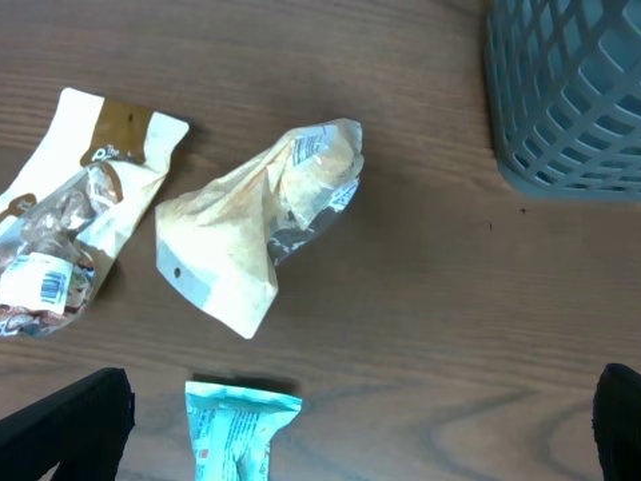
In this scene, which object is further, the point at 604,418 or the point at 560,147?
the point at 560,147

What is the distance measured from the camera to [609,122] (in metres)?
0.271

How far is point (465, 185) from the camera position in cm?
40.7

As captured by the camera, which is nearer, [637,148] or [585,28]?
[585,28]

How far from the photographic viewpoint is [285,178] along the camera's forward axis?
363 millimetres

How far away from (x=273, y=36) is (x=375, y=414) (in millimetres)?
377

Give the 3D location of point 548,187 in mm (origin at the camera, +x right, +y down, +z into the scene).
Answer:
(205, -47, 381)

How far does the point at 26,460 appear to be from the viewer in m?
0.067

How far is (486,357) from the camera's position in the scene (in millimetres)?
356

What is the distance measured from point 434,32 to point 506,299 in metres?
0.295

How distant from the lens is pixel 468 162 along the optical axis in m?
0.415

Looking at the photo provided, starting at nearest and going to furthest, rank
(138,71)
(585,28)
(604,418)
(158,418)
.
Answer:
(604,418) < (585,28) < (158,418) < (138,71)

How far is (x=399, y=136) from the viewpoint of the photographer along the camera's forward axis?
1.378ft

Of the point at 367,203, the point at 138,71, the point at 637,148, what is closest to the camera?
the point at 637,148

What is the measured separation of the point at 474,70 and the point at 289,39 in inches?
7.78

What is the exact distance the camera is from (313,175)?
36.7 centimetres

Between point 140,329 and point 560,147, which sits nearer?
point 560,147

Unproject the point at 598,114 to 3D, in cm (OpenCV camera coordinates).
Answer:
(17.5, -7.9, 26.4)

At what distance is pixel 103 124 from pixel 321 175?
0.651 feet

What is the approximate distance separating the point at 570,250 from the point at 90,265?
1.352 ft

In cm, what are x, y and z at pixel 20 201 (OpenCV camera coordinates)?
(-25.1, -3.3, 37.0)

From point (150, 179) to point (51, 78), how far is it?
0.176m

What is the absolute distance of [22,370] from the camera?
13.21 inches
